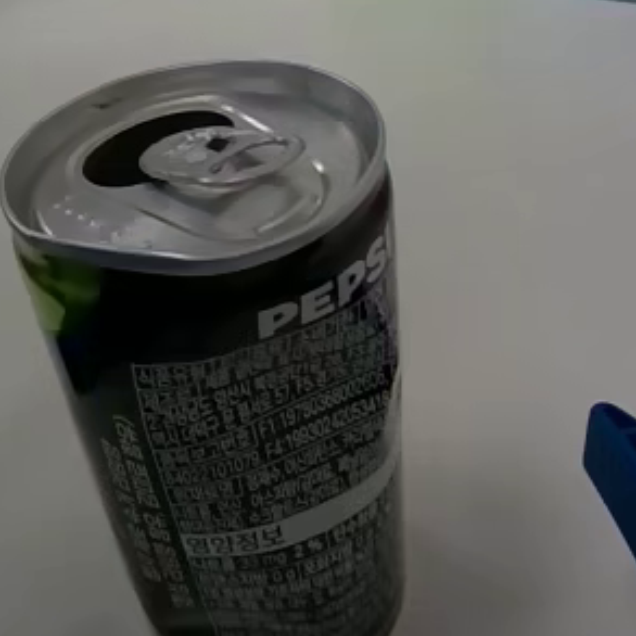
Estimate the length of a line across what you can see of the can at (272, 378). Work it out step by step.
Physical size: about 4.7 cm
Edges: (71, 405), (398, 362)
Apparent size = sqrt((398 - 71)^2 + (405 - 362)^2) = 330 px
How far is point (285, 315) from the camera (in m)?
0.104
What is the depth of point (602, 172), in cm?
28.0
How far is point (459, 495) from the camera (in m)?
0.185
